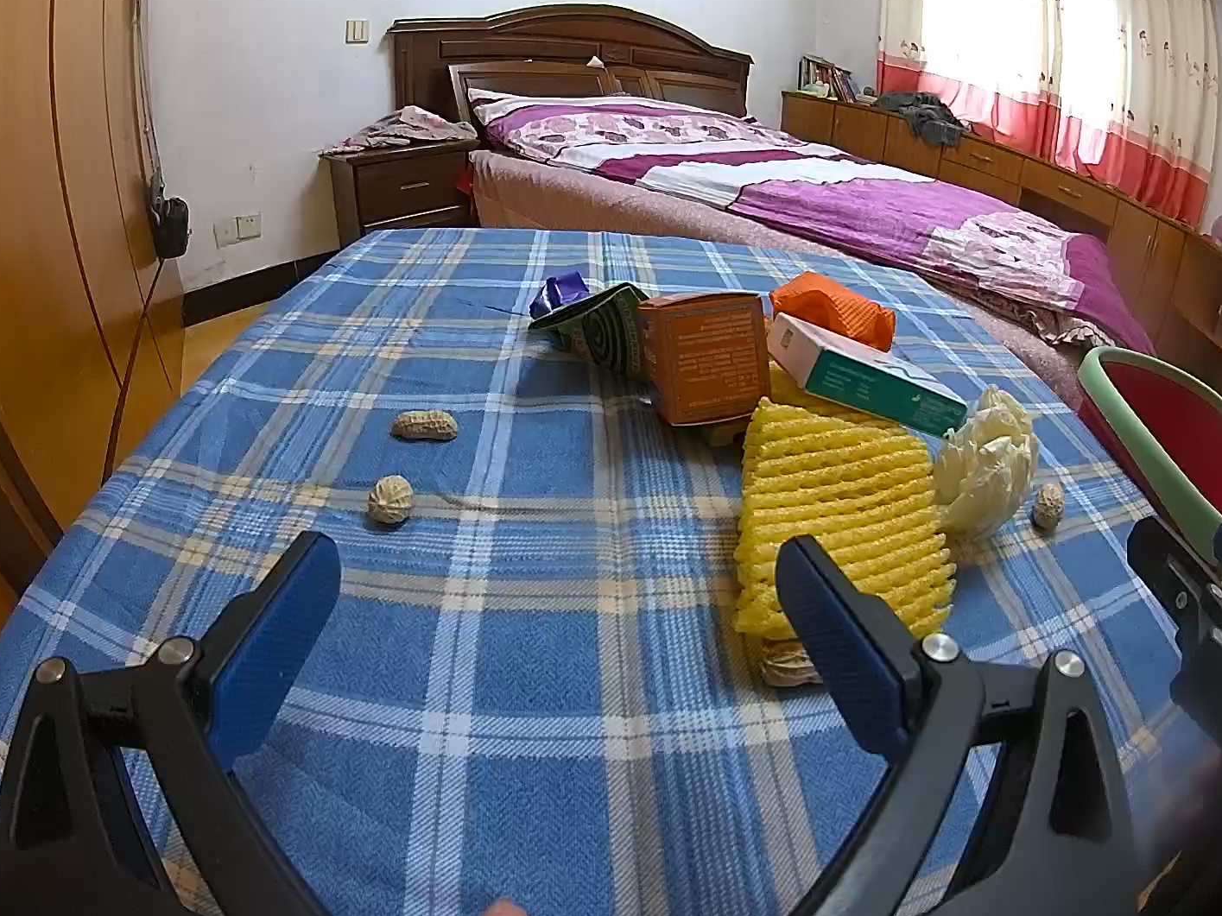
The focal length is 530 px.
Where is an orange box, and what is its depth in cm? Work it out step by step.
Location: (704, 342)
Edges: (698, 294), (712, 422)
Span in pixels = sqrt((712 - 698)^2 + (422 - 294)^2) = 129 px
Physical span ≈ 5.0 cm
Distance = focal length * physical span / span in pixels = 530 * 5.0 / 129 = 20.5 cm
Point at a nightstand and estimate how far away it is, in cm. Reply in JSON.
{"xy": [406, 186], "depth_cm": 158.6}
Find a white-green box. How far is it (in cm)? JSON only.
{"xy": [838, 369], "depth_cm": 18.1}
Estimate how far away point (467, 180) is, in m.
1.68
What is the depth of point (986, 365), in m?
0.29
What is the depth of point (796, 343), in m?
0.20
